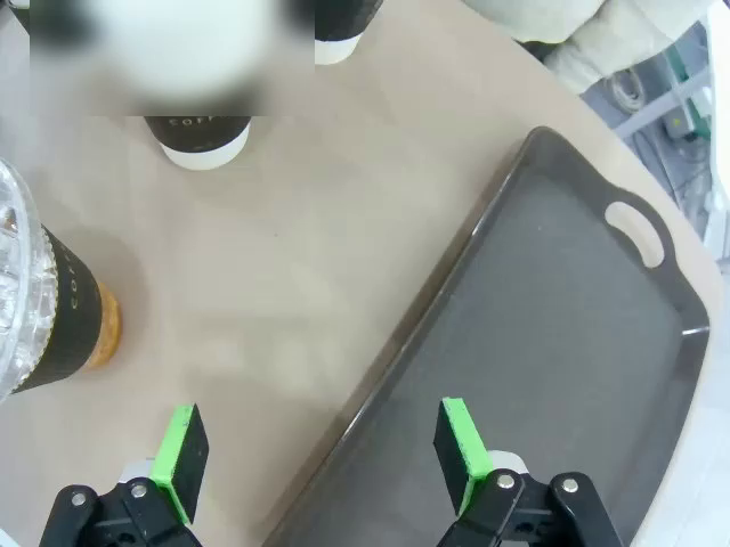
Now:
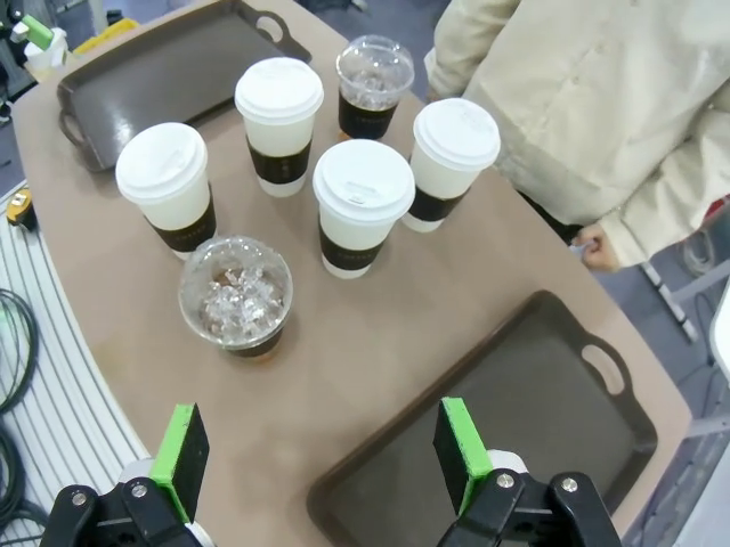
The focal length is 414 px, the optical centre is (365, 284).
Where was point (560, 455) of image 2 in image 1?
[606, 371]
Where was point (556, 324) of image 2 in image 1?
[564, 176]
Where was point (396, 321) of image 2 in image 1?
[315, 220]
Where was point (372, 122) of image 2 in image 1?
out of view
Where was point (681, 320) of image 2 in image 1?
hidden
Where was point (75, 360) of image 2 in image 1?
out of view
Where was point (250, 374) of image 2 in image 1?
[94, 385]
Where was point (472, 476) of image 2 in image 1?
on the gripper
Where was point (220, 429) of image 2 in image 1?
hidden
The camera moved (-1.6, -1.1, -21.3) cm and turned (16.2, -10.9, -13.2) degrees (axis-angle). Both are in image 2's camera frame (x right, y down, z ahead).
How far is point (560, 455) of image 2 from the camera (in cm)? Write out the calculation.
In image 1: (606, 371)
Lens distortion: too large to triangulate
Depth by eye ≈ 43.6 cm
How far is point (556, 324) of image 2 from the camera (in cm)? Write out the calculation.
In image 1: (564, 176)
Lens distortion: too large to triangulate
Depth by eye ≈ 49.4 cm
